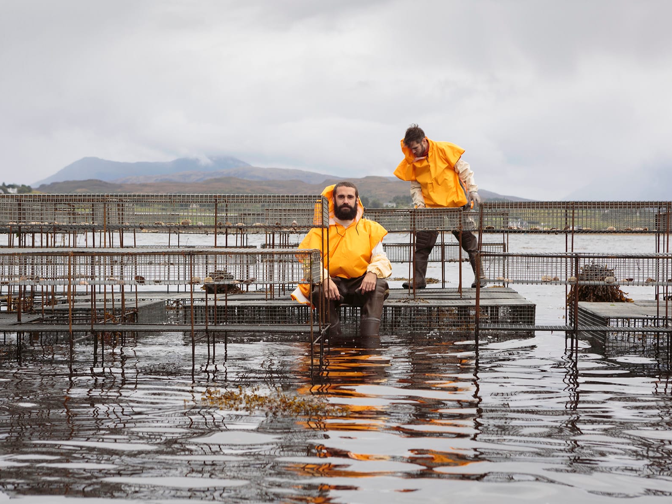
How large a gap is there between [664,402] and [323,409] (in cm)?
258

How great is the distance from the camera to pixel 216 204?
972 cm

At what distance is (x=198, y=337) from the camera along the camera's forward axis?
28.7 feet

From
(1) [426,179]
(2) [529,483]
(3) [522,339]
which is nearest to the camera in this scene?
(2) [529,483]

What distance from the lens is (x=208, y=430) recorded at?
444 centimetres

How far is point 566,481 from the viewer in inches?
141

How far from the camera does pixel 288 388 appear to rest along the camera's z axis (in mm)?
5672

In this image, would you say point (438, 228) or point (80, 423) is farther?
point (438, 228)

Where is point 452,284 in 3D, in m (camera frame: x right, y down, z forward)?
(2.86, 0.80, 17.23)

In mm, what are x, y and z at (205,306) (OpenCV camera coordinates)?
(-1600, 670, 8632)

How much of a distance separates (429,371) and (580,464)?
2.60 metres

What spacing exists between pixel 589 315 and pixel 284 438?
6477 millimetres

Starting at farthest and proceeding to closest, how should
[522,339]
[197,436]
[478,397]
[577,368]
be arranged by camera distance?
[522,339]
[577,368]
[478,397]
[197,436]

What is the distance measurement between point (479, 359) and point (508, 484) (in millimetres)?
3645

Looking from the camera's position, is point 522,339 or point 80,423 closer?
point 80,423

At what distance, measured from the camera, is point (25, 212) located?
33.0 ft

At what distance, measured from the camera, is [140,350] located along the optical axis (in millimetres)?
7891

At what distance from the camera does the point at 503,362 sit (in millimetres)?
7005

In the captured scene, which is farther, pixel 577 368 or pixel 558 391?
pixel 577 368

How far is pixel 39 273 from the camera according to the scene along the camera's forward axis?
922 cm

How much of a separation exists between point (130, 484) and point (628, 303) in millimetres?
8773

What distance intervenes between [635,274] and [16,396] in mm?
6591

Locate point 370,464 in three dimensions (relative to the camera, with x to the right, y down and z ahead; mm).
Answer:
(190, 1149, 3807)
